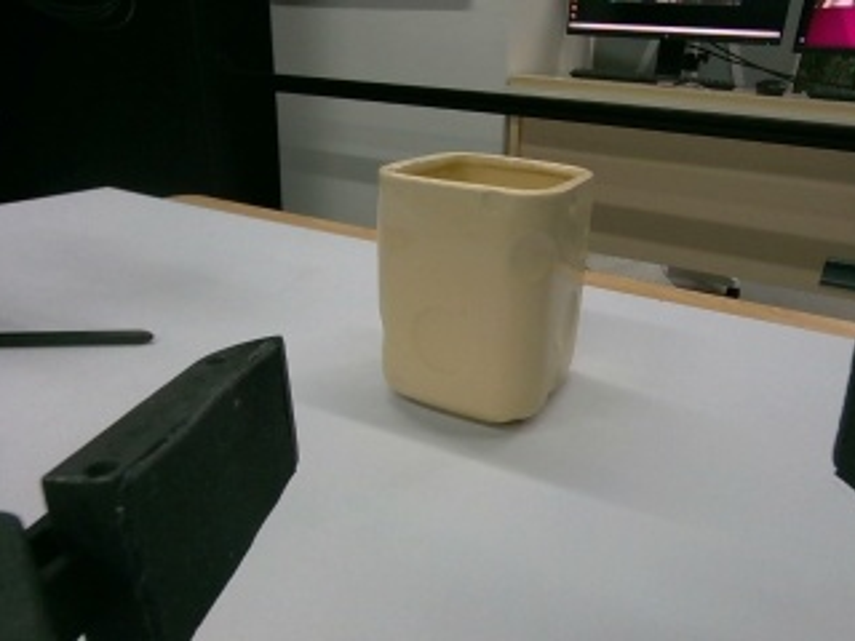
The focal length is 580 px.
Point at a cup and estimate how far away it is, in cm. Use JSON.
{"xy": [482, 287], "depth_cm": 23.2}
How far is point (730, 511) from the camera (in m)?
0.223
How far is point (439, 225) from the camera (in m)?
0.230
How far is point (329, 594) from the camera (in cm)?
17.8
